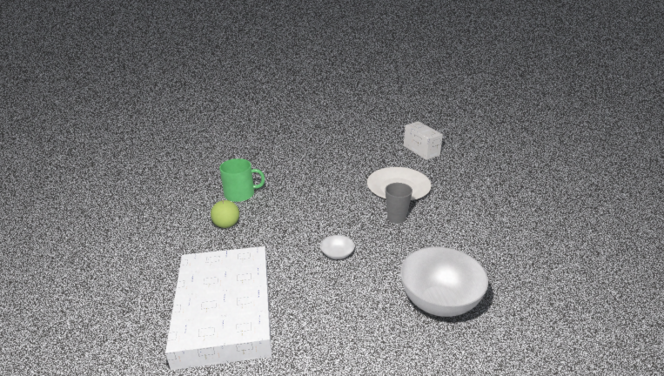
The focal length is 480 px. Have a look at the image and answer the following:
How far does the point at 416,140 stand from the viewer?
164.1 cm

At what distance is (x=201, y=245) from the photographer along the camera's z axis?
1.254m

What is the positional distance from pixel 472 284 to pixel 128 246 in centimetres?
87.1

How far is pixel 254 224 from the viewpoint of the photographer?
1327 millimetres

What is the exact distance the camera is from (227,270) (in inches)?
43.09

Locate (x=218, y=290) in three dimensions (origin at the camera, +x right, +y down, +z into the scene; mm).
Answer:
(-246, 223, 1041)

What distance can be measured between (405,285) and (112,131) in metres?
1.348

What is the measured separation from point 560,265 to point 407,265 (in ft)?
1.312

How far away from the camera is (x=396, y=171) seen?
1.538 metres

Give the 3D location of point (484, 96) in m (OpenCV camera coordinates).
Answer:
(0.670, -0.403, 2.100)

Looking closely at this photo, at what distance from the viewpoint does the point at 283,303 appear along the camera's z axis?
42.48 inches

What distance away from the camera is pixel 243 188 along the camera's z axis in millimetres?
1407

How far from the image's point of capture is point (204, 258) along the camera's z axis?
1.128m

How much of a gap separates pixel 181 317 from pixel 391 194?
642 mm

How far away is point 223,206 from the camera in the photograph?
4.206ft

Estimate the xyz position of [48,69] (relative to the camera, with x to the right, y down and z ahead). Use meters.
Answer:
(-1.432, -0.599, 2.443)

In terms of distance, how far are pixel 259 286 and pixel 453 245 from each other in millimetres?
519
